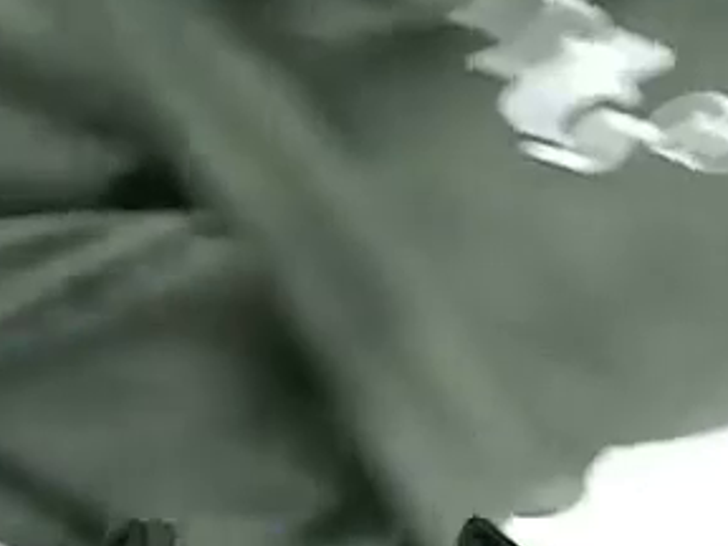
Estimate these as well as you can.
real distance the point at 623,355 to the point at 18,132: 105 millimeters.
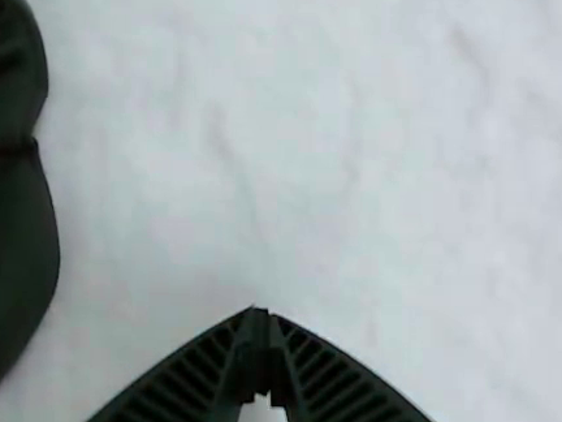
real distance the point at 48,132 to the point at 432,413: 111 millimeters.
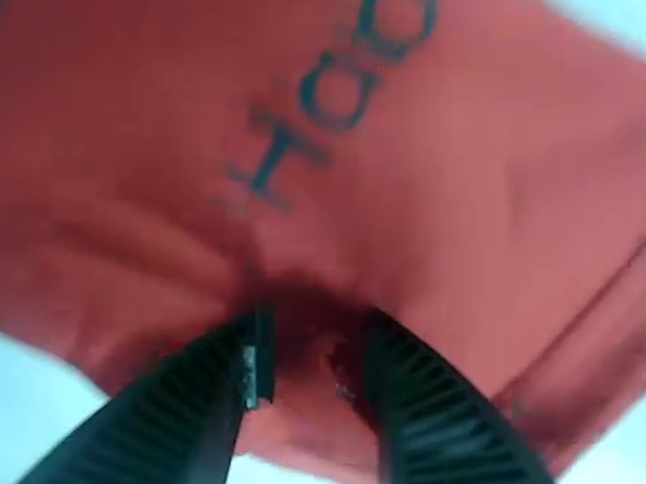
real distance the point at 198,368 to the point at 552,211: 80 millimeters.
